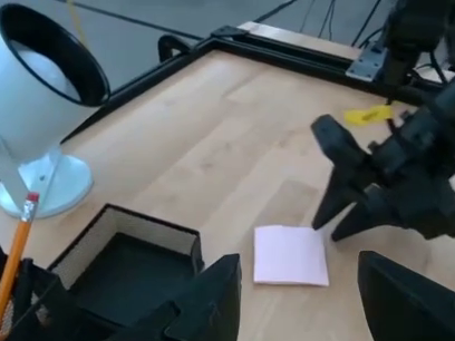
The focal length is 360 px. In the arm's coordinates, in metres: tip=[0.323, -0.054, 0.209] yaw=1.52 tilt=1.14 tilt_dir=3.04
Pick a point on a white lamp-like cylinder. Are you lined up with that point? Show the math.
White lamp-like cylinder: at (23, 86)
Going straight down, the gripper lands: below the picture
Offset right in the picture ≈ -0.202 m
Offset up in the picture ≈ 0.213 m
Picture right, in the arm's axes = (cos(yaw), sin(yaw)) = (cos(1.52), sin(1.52)) = (0.051, 0.999)
Picture up, in the arm's axes = (-sin(yaw), cos(yaw)) = (-0.999, 0.051)
Move = offset right × picture right + offset up × picture up = -0.202 × (0.051, 0.999) + 0.213 × (-0.999, 0.051) = (-0.223, -0.191) m
Goal = tip + move = (0.323, -0.054) + (-0.223, -0.191) = (0.100, -0.245) m
Distance to move = √((-0.223)² + (-0.191)²) = 0.294 m
Lined up (within 0.02 m)? 0.294 ≥ 0.02, so no
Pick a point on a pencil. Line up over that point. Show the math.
Pencil: at (31, 198)
Going straight down, the gripper lands: below the picture
Offset right in the picture ≈ -0.153 m
Offset up in the picture ≈ 0.102 m
Picture right, in the arm's axes = (cos(yaw), sin(yaw)) = (cos(1.52), sin(1.52)) = (0.051, 0.999)
Picture up, in the arm's axes = (-sin(yaw), cos(yaw)) = (-0.999, 0.051)
Move = offset right × picture right + offset up × picture up = -0.153 × (0.051, 0.999) + 0.102 × (-0.999, 0.051) = (-0.110, -0.148) m
Goal = tip + move = (0.323, -0.054) + (-0.110, -0.148) = (0.213, -0.202) m
Distance to move = √((-0.110)² + (-0.148)²) = 0.184 m
Lined up to begin with (within 0.02 m)? 0.184 ≥ 0.02, so no
